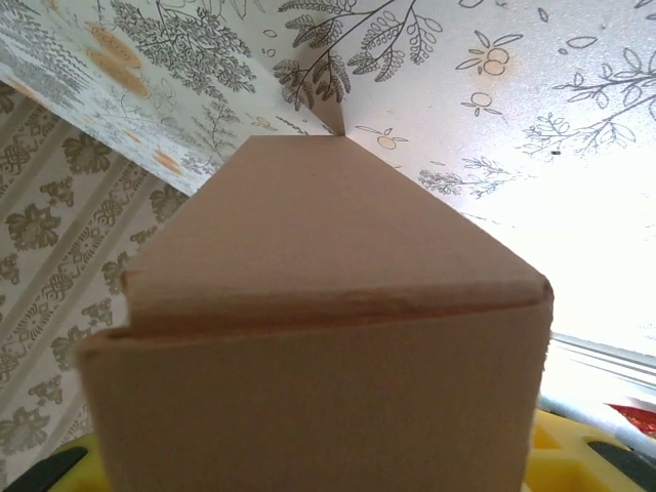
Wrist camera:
Operator: Between the box @ 328,308 and the surface at 638,402, which is further from where the shot was taken?
(1) the box @ 328,308
(2) the surface at 638,402
Robot: (2)
Operator: Let me know the depth of the surface at 379,71.
(1) 324 mm
(2) 530 mm
(3) 121 mm
(4) 198 mm
Robot: (3)
Operator: What is the depth value of the surface at 593,45?
(1) 80 mm
(2) 24 mm
(3) 36 mm
(4) 54 mm
Robot: (1)
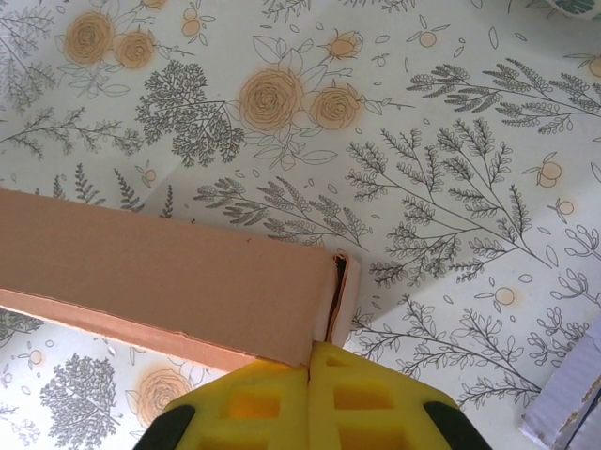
Operator: Between the box @ 160,272 and the surface at 246,154, which is further from where the shot was taken?
(1) the box @ 160,272
(2) the surface at 246,154
Robot: (2)
Operator: Let me know the depth of the surface at 323,398.
(1) 126 mm
(2) 65 mm
Robot: (2)
Operator: What is the depth value of the surface at 234,27?
(1) 162 mm
(2) 236 mm
Robot: (2)
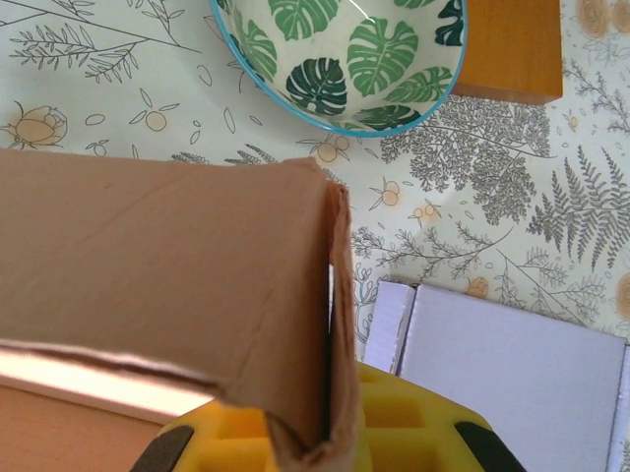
Operator: Between the surface at 119,56 and the leaf-patterned bowl @ 345,59, which is further from where the shot was taken?
(1) the surface at 119,56
(2) the leaf-patterned bowl @ 345,59
Robot: (2)
Operator: Let me know the depth of the surface at 407,26.
(1) 103 mm
(2) 202 mm
Robot: (2)
Operator: What is the depth value of the surface at 424,190?
(1) 115 mm
(2) 515 mm
(3) 1089 mm
(4) 243 mm
Robot: (4)
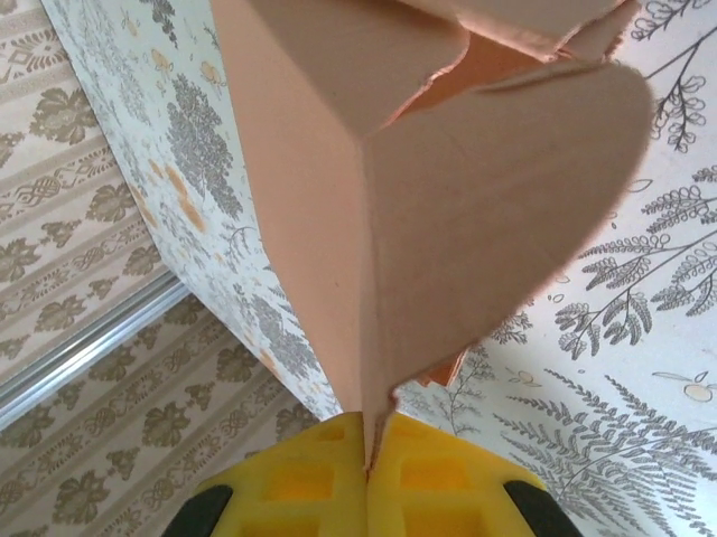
Operator: Between the box @ 448,200 and the surface at 666,503, which is further from where the shot was taken?
(1) the surface at 666,503
(2) the box @ 448,200
Robot: (1)
Operator: Let me know the depth of the surface at 65,266.
(1) 577 mm
(2) 84 mm
(3) 159 mm
(4) 303 mm
Robot: (1)
Operator: What is the depth value of the surface at 415,295?
(1) 76 mm
(2) 25 mm
(3) 44 mm
Robot: (1)
